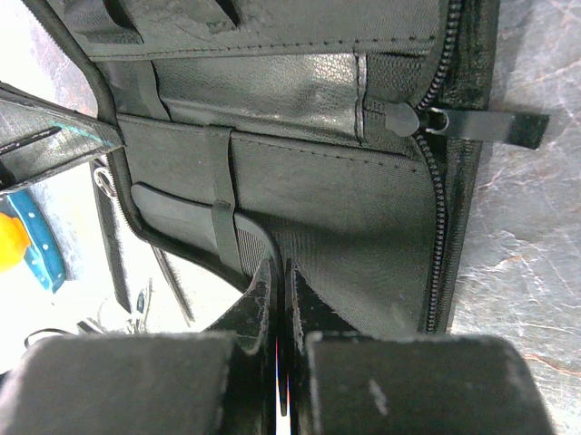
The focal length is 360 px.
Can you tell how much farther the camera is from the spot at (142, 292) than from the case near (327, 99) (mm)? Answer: The camera's distance to the spot at (142, 292) is greater than its distance to the case near (327, 99) by 218mm.
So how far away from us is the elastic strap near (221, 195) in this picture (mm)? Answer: The elastic strap near (221, 195) appears at a camera distance of 180mm.
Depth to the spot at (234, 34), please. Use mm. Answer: The camera sees the spot at (234, 34) at a depth of 125mm.
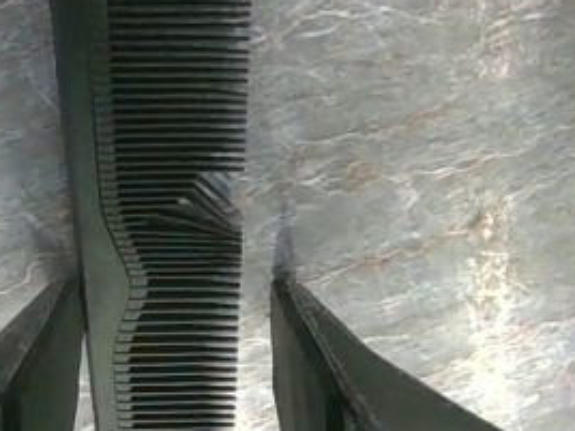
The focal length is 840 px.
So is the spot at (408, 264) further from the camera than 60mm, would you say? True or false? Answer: True
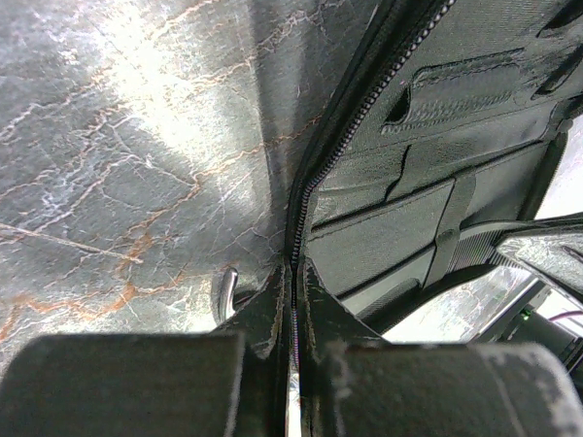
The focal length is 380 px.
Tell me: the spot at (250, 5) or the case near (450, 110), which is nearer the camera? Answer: The spot at (250, 5) and the case near (450, 110) differ in depth, and the closer of them is the spot at (250, 5).
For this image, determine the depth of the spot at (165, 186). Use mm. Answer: From the viewpoint of this photo, the spot at (165, 186) is 105mm away.
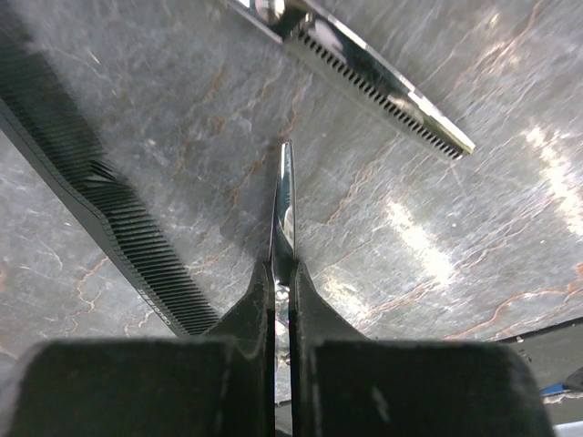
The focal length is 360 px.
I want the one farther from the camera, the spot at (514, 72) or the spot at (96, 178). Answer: In this photo, of the spot at (514, 72) and the spot at (96, 178), the more distant one is the spot at (96, 178).
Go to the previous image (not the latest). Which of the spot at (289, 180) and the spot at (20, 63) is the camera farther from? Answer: For the spot at (289, 180) versus the spot at (20, 63), the deeper object is the spot at (289, 180).
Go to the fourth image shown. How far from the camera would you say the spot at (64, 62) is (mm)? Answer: The spot at (64, 62) has a depth from the camera of 99mm.
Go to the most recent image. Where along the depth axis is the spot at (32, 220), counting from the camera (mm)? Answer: The camera sees the spot at (32, 220) at a depth of 141mm.
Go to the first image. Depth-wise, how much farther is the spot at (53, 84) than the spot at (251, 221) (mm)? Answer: The offset in depth of the spot at (53, 84) relative to the spot at (251, 221) is 124mm.
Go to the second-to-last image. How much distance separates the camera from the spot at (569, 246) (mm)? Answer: The estimated depth of the spot at (569, 246) from the camera is 221mm.
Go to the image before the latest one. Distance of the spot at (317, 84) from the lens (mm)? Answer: The distance between the lens and the spot at (317, 84) is 119mm.
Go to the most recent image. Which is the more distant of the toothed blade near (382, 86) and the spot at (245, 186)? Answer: Of the toothed blade near (382, 86) and the spot at (245, 186), the camera is farther from the spot at (245, 186).
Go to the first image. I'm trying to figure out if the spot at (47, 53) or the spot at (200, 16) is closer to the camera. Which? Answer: Between the spot at (47, 53) and the spot at (200, 16), the one closer to the camera is the spot at (200, 16).
